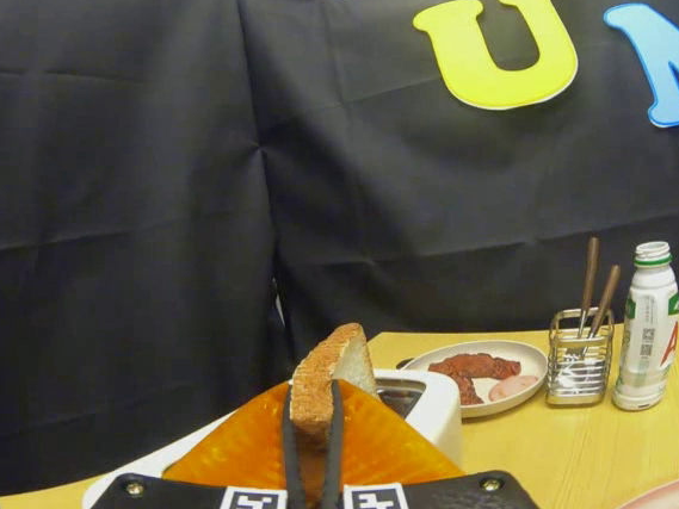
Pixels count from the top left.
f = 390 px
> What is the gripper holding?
A slice of bread
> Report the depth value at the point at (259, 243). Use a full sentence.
In camera coordinates, the point at (259, 243) has a depth of 88.3 centimeters.
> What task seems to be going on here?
Making toast
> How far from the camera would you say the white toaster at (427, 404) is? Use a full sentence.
From where the picture was taken, the white toaster at (427, 404) is about 18.5 centimeters away.
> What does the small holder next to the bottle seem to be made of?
It seems to be made of metal wire.
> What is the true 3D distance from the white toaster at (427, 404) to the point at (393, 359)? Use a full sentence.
As the crow flies, the white toaster at (427, 404) to the point at (393, 359) is 46.7 centimeters.
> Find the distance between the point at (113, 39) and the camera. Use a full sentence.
The camera is separated from the point at (113, 39) by 59.3 centimeters.
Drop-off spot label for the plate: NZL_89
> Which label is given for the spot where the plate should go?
The plate should go to the spot labelled NZL_89.
